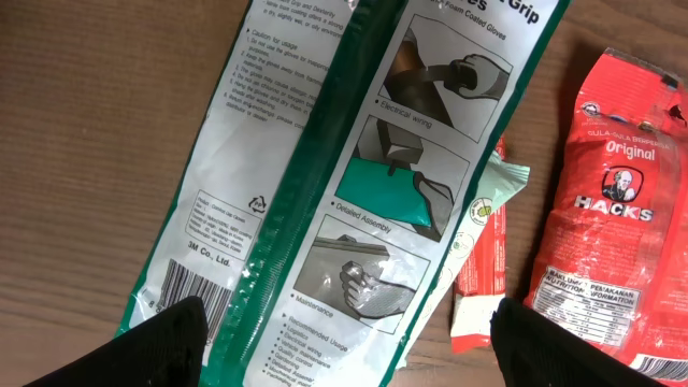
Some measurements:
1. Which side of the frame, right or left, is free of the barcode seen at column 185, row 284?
Right
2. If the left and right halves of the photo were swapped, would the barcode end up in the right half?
Yes
